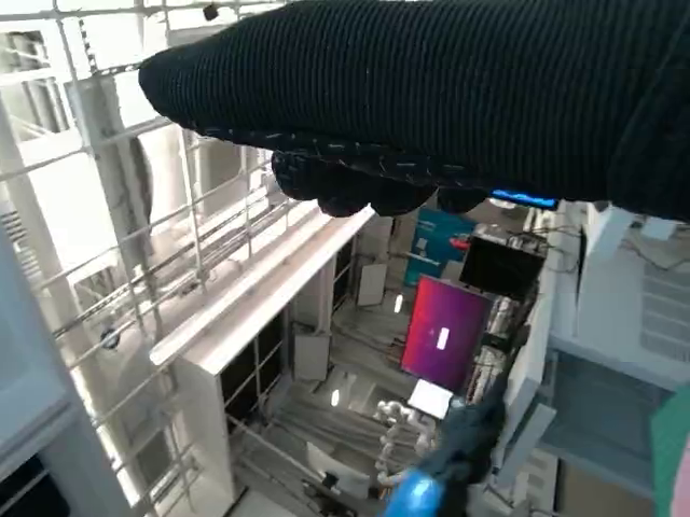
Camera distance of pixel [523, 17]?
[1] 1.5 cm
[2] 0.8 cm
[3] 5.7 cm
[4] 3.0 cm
[3] 5.7 cm

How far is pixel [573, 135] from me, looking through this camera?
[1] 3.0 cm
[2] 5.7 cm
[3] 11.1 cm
[2] 5.7 cm

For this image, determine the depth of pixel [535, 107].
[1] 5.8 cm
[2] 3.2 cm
[1] 5.8 cm

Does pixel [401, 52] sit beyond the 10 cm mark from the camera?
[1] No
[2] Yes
[1] No

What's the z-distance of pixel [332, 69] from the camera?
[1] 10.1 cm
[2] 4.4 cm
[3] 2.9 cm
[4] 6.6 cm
[4] 6.6 cm

